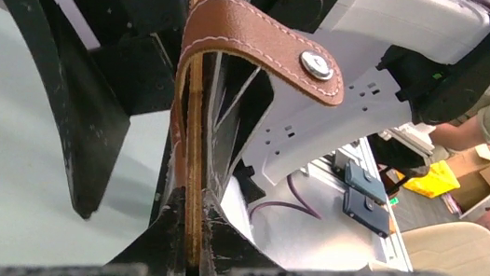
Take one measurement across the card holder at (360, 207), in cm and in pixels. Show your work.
Actual size ≈ 11.6 cm
Edge pixels: (344, 197), (389, 226)
Apparent size = √((389 − 344)² + (226 − 197)²) = 54 px
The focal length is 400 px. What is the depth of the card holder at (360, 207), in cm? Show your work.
Distance = focal length × actual size ÷ apparent size = 400 × 11.6 ÷ 54 = 85.9 cm
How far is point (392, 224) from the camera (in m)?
0.893
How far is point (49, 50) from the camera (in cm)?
19.6
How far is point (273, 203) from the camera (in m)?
0.728
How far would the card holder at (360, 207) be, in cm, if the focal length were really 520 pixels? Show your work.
Distance = focal length × actual size ÷ apparent size = 520 × 11.6 ÷ 54 = 111.7 cm
